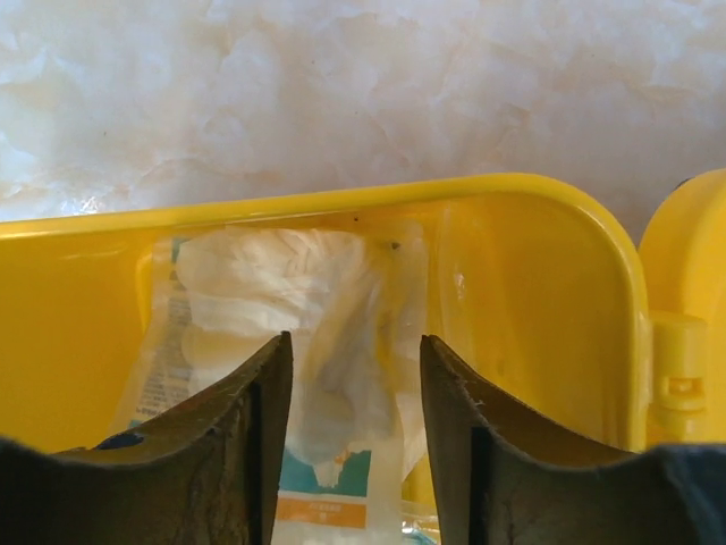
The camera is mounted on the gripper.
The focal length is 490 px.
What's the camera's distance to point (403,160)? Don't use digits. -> Twenty centimetres
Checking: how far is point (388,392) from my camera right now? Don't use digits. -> Sixteen centimetres
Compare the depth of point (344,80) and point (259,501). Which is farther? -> Point (344,80)
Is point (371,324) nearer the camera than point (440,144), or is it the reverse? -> Point (371,324)
